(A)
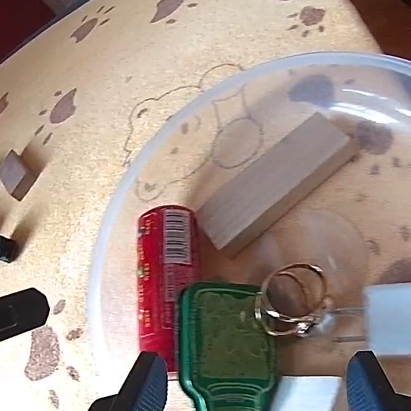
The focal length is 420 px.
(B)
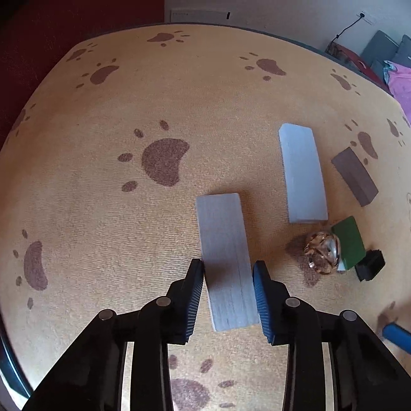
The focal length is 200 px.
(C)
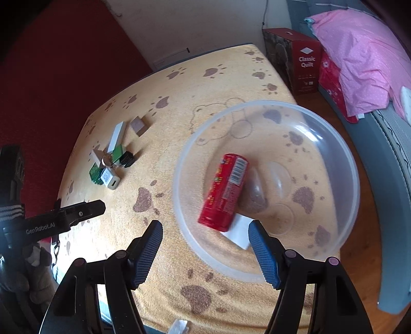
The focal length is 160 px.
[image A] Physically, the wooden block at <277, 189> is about 9 cm in length.
